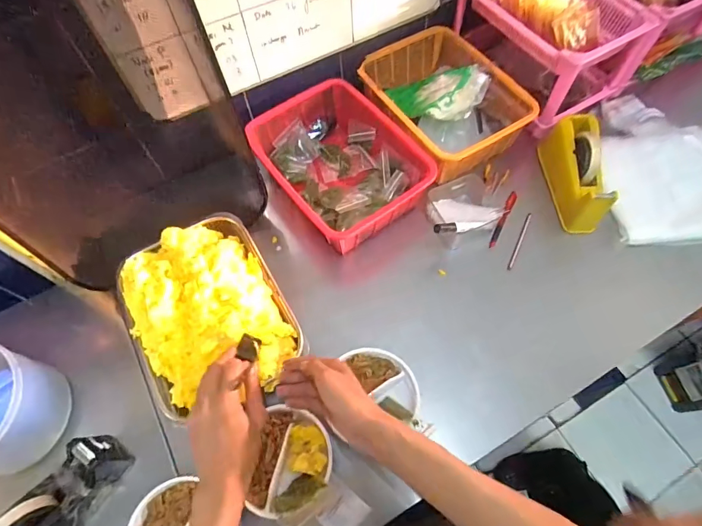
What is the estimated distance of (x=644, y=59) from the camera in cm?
79.4

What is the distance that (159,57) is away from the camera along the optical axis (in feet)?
2.054

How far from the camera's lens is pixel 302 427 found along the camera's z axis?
0.545 m

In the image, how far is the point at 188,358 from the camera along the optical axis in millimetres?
570

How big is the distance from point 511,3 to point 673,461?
4.915 feet

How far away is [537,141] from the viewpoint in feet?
2.698

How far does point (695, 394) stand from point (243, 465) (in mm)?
1487

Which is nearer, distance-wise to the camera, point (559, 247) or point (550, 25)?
point (550, 25)

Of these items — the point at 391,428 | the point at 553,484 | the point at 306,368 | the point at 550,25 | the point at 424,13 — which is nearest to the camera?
the point at 391,428

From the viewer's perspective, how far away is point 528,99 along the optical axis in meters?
0.737

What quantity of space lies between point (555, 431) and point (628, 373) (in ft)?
1.053

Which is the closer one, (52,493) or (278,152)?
(52,493)

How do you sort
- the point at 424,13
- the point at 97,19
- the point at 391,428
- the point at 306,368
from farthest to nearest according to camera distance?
the point at 424,13, the point at 97,19, the point at 306,368, the point at 391,428

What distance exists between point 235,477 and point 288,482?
0.131 metres

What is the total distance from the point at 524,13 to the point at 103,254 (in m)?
0.871

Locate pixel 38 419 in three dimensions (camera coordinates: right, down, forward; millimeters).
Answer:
(-437, 219, 583)

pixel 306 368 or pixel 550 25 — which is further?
pixel 550 25

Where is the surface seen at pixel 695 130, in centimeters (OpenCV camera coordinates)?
(66.8, -25.6, 80.6)

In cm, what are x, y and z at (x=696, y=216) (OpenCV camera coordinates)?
(61.3, -8.3, 73.7)

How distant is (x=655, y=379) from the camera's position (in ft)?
4.585

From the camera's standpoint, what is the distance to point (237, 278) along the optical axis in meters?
0.621

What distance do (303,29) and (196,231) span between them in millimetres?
389

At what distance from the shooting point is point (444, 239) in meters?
0.774
